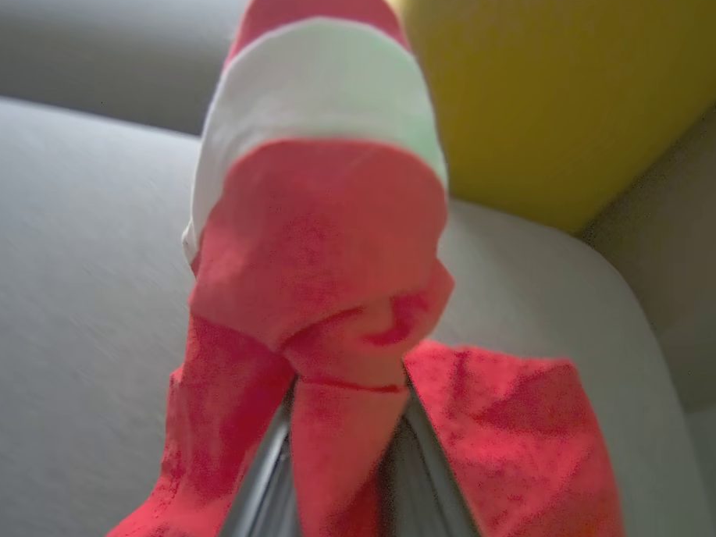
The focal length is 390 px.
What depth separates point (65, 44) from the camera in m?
0.407

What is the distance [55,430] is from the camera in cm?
18.5

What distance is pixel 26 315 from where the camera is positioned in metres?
0.211

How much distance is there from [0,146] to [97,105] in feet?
0.553

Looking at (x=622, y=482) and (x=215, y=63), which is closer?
(x=622, y=482)

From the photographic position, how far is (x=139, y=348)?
0.217 meters

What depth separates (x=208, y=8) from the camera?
1.580 feet

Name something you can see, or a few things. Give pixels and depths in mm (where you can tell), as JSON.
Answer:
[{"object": "grey sofa seat", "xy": [1, 300], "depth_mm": 212}, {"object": "red garment", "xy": [321, 246]}]

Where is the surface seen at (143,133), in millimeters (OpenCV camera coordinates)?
(-186, -117, 324)

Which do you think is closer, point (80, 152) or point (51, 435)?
point (51, 435)

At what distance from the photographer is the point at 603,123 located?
336 mm

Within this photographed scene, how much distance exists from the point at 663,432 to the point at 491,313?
0.160 m

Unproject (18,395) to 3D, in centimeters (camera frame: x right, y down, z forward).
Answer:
(-17.7, 6.6, 18.9)

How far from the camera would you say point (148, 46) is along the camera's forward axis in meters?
0.425

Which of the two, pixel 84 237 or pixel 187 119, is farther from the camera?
pixel 187 119

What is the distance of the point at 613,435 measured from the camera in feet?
0.930

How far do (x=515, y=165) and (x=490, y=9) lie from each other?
0.482ft

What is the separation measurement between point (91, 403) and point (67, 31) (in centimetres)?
44.3
